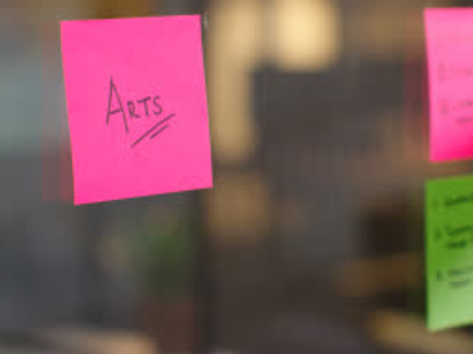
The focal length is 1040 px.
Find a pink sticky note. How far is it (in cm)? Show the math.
Pixel: (135, 107)
Edges: (130, 19), (143, 195)
Size in the image = sqrt((143 - 130)^2 + (195 - 19)^2) = 176 px
True size ≈ 7.6 cm
Depth = focal length * true size / size in the image = 1040 * 7.6 / 176 = 44.9 cm
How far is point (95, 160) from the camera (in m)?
0.45
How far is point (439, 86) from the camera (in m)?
0.52
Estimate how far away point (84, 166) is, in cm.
44.6
